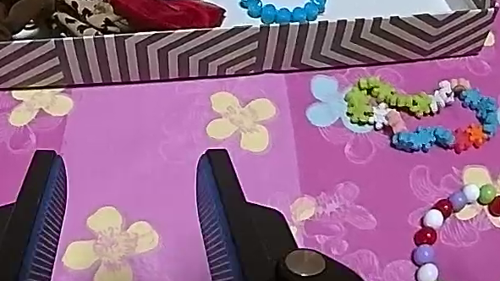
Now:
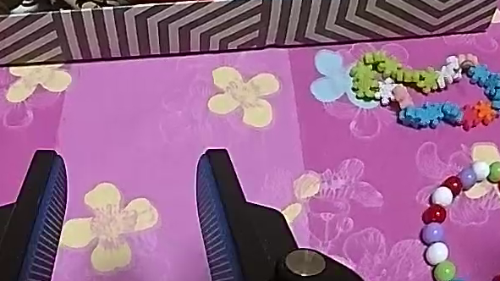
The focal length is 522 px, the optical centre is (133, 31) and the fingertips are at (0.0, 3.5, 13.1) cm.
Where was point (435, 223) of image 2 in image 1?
[426, 244]
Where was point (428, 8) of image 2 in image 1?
[422, 33]
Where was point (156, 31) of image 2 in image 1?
[155, 58]
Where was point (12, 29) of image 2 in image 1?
[15, 54]
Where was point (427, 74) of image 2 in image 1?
[420, 98]
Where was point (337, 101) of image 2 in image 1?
[332, 126]
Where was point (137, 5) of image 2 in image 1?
[138, 33]
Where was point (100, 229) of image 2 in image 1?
[102, 252]
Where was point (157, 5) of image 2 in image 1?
[158, 33]
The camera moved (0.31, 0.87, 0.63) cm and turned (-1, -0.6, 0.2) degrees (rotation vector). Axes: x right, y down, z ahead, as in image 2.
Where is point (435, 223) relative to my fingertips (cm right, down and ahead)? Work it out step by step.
In image 1: (426, 244)
Lens distortion: too large to triangulate
Depth by eye ≈ 18.1 cm
Right of the camera ≈ 12.6 cm
Down from the camera ≈ 8.0 cm
From the fingertips = (right, down, depth) - fingertips = (12.6, 8.0, 18.1) - (0.0, 3.5, 13.1) = (12.6, 4.5, 5.0) cm
Would closing now pinch that exact spot? no
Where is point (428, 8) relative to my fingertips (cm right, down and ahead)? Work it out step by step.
In image 1: (422, 33)
Lens distortion: too large to triangulate
Depth by eye ≈ 24.7 cm
Right of the camera ≈ 15.8 cm
Down from the camera ≈ -1.2 cm
From the fingertips = (right, down, depth) - fingertips = (15.8, -1.2, 24.7) - (0.0, 3.5, 13.1) = (15.8, -4.7, 11.6) cm
Would closing now pinch that exact spot? no
